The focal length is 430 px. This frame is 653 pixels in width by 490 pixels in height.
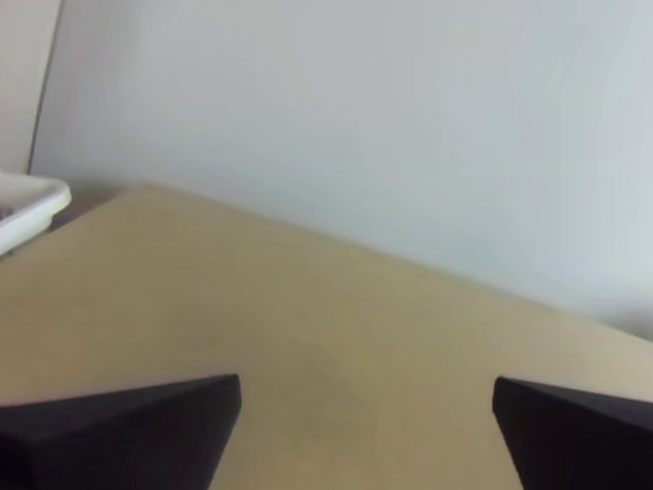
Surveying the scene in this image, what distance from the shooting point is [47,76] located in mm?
659

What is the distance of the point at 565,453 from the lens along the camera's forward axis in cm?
6.6

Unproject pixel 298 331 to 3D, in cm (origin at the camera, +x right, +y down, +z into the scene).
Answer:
(-2.1, 6.3, 31.4)

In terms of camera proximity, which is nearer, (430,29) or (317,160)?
(430,29)

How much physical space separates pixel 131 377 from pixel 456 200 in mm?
563

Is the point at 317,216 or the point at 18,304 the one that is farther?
the point at 317,216

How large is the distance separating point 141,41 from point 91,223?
1.381ft

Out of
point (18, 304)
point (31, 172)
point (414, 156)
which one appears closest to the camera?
point (18, 304)

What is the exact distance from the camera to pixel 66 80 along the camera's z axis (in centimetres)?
65.7

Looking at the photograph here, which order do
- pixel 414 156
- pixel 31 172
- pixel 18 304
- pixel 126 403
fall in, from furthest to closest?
pixel 31 172 → pixel 414 156 → pixel 18 304 → pixel 126 403

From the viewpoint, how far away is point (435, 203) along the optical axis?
2.195 ft

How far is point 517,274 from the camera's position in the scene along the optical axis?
0.696 metres

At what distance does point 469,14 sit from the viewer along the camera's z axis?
54.9 cm

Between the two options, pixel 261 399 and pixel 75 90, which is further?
pixel 75 90

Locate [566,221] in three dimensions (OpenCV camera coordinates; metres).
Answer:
(0.404, -0.047, 0.649)

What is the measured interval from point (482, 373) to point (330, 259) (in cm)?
19.2

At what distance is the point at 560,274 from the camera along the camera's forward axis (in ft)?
2.251

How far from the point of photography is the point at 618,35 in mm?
515

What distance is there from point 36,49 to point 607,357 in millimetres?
1069

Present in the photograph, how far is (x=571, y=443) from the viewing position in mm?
65

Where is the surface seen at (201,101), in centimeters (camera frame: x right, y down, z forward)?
(-20.5, -23.3, 65.1)

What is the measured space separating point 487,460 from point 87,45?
0.834 metres

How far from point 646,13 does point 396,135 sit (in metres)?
0.492
